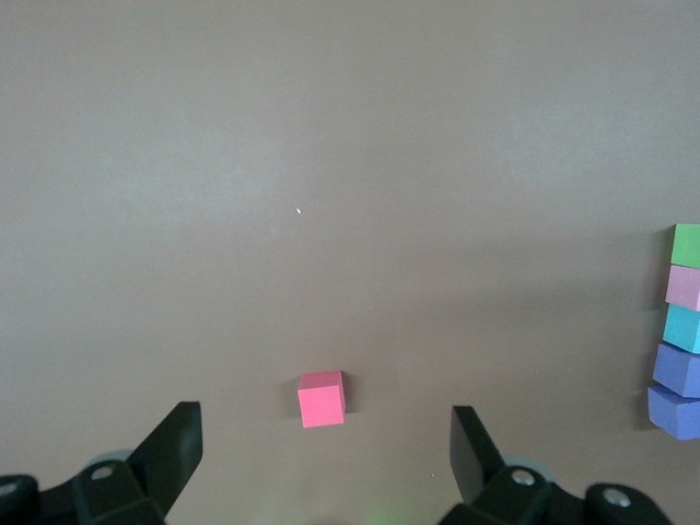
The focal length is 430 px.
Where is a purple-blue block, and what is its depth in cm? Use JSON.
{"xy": [674, 412], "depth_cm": 62.4}
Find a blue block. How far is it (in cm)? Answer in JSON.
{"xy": [681, 333], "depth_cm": 62.2}
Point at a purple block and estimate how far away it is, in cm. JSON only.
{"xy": [684, 279], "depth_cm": 61.2}
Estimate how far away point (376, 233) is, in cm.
63.4
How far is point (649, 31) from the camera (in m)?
0.593
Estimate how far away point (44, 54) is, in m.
0.595
